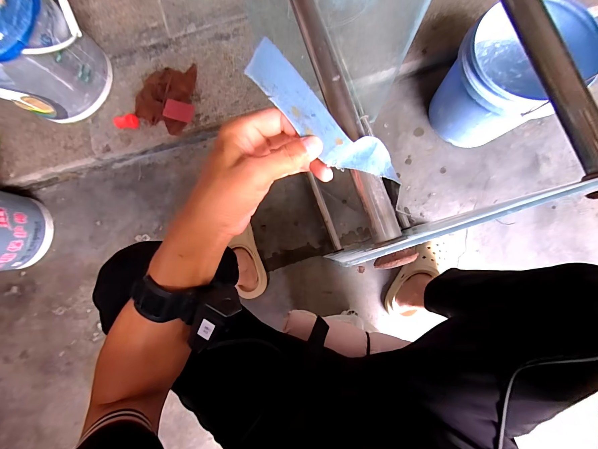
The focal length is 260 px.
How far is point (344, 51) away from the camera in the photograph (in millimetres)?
772

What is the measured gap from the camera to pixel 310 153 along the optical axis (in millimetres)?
208

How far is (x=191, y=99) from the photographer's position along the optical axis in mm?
752

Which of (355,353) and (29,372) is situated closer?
(355,353)

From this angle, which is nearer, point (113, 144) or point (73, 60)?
point (73, 60)

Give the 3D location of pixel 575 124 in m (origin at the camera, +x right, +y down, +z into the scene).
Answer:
(0.250, -0.090, 0.234)

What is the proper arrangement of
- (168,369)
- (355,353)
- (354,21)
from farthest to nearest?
(354,21) > (355,353) > (168,369)

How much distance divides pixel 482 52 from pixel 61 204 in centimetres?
130.0

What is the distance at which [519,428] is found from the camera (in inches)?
13.21

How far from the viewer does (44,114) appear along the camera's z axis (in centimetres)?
74.1

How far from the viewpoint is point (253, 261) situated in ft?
2.40

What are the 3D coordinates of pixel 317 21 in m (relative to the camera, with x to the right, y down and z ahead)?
(0.018, -0.199, 0.254)

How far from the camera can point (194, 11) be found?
0.79m

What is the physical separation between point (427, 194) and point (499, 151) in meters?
0.25

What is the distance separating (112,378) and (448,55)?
102.1 cm

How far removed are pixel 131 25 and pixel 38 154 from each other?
19.07 inches

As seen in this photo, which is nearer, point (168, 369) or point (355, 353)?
point (168, 369)

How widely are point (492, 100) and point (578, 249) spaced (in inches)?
21.64

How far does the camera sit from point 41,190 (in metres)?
0.84

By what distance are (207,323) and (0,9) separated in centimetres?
75.5

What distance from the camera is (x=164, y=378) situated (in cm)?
27.0

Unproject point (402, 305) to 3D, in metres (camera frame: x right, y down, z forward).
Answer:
(0.277, 0.215, 0.690)

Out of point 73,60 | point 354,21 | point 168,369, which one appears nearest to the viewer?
point 168,369
